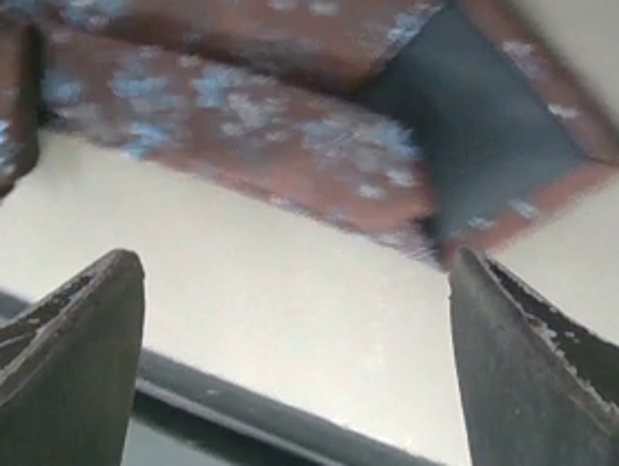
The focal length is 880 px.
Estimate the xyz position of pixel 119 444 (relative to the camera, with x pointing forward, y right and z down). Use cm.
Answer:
(13.6, -2.9, 3.2)

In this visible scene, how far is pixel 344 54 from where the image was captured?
0.715 ft

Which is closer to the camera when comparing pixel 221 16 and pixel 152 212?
pixel 221 16

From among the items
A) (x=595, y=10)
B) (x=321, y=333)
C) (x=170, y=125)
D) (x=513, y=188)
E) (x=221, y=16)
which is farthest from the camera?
(x=321, y=333)

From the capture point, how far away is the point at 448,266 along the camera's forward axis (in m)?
0.230

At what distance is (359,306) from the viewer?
267 mm

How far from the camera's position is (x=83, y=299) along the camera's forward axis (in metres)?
0.116

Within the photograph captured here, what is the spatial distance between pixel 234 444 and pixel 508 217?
0.562ft

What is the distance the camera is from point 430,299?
0.250 metres

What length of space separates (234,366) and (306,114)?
12.1 cm

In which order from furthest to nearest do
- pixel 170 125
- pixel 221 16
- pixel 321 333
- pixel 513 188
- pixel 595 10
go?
pixel 321 333 → pixel 170 125 → pixel 221 16 → pixel 513 188 → pixel 595 10

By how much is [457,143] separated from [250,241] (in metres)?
0.090

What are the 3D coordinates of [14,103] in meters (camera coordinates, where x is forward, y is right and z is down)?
(0.276, -0.094, -0.041)

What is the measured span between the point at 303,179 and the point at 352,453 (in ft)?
0.371

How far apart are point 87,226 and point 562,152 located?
7.42 inches

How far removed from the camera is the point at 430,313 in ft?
0.828

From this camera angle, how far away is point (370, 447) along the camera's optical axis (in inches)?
11.73

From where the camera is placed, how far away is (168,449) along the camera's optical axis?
36.2 cm

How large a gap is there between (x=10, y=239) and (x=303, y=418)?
0.473 ft

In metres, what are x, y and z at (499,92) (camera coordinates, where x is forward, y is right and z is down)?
(0.200, 0.044, -0.033)

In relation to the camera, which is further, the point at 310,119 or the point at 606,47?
the point at 310,119

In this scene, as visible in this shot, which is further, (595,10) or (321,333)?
(321,333)

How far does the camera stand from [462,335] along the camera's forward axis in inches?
5.58
